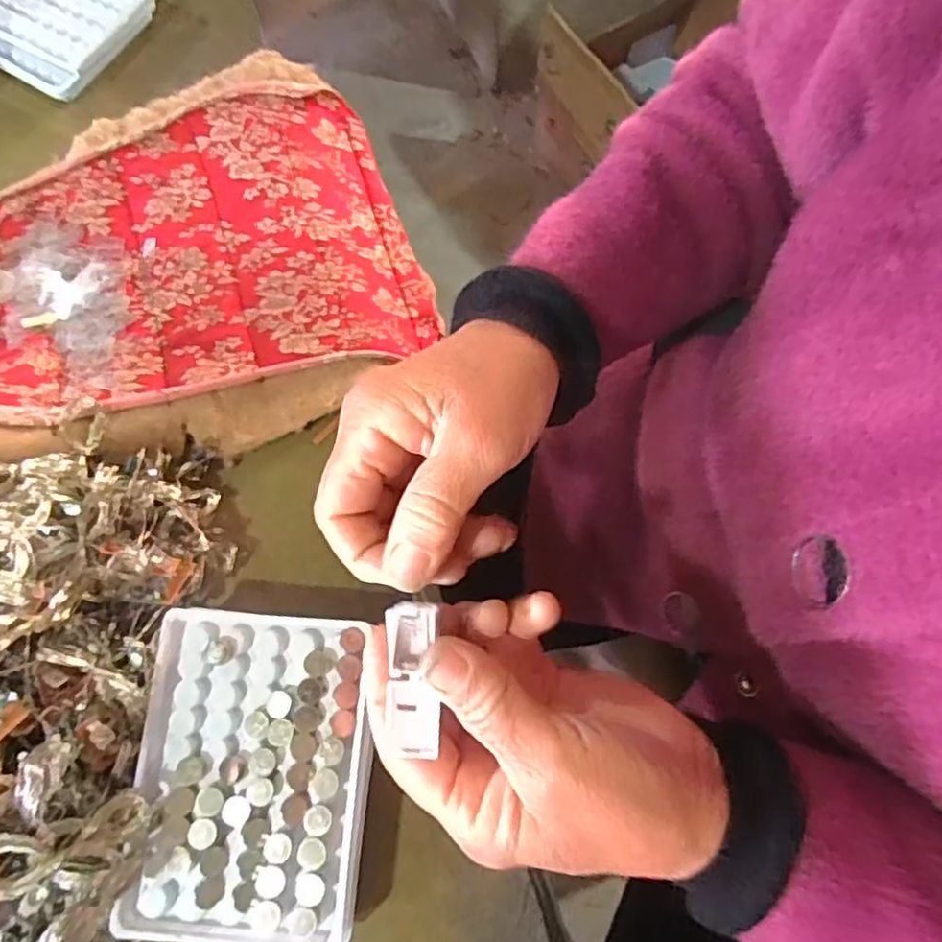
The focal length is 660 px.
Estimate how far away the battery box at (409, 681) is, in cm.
24.6
